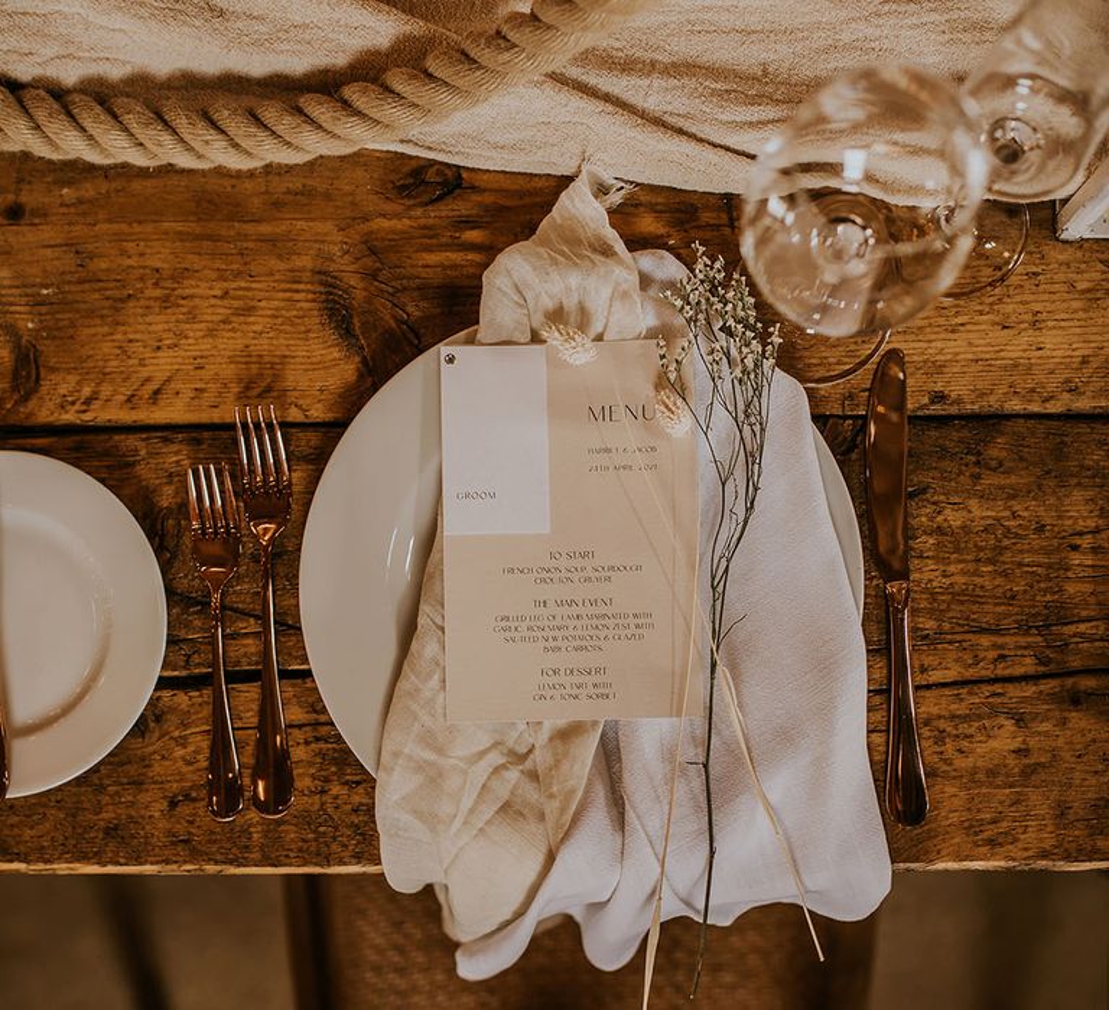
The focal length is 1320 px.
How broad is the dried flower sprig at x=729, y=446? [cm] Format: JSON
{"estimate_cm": 5.3}
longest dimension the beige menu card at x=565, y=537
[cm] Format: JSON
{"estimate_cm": 18.5}
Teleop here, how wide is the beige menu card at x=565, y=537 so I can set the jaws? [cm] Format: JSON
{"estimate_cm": 12.6}
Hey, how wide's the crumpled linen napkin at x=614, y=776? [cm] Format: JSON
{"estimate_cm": 22.8}
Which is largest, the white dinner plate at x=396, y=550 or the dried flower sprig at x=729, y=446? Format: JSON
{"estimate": "dried flower sprig"}
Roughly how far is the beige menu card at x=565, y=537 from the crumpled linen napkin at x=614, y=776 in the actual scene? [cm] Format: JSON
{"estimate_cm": 12.3}
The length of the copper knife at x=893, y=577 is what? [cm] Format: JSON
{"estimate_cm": 23.5}
